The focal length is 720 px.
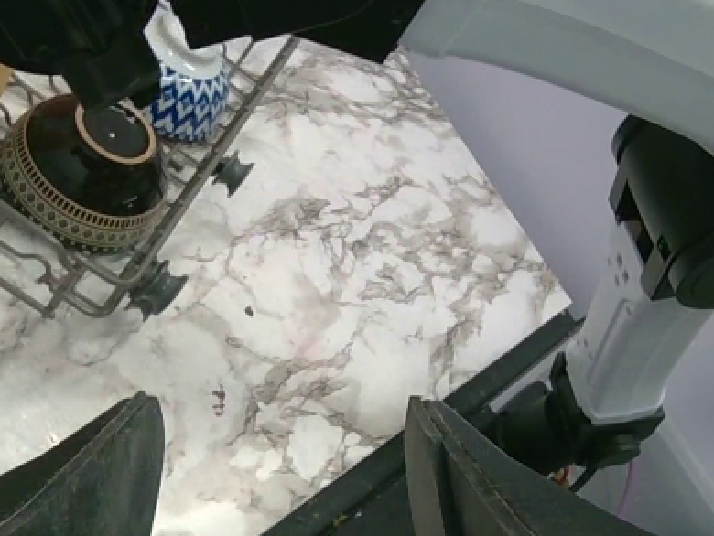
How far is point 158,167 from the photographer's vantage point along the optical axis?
1.565 feet

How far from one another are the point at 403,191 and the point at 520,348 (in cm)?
20.5

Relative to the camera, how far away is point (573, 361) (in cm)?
54.4

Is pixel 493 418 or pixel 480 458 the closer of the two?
pixel 480 458

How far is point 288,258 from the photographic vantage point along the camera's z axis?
60.0cm

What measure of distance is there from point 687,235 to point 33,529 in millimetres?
324

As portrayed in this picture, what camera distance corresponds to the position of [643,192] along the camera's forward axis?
0.36 meters

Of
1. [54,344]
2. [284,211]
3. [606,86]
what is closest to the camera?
[606,86]

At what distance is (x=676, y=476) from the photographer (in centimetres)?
80.9

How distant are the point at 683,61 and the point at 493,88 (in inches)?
26.39

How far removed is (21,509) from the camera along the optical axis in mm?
82

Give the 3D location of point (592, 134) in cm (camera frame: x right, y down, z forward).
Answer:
(26.8, -15.1, 85.0)

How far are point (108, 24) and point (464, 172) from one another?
0.70m

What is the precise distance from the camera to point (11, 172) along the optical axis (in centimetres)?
44.0

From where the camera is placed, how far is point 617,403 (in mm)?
514

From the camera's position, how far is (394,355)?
24.42 inches

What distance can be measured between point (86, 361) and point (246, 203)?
0.21 m

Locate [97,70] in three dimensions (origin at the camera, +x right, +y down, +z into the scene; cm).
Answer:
(-7.7, -5.8, 21.2)

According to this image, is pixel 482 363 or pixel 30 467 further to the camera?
pixel 482 363

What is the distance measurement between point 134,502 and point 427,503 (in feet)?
0.17

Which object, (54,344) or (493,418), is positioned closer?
(54,344)

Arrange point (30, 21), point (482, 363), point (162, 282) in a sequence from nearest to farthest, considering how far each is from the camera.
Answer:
point (30, 21), point (162, 282), point (482, 363)

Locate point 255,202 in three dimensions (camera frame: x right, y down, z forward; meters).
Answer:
(-0.086, -0.055, 0.609)
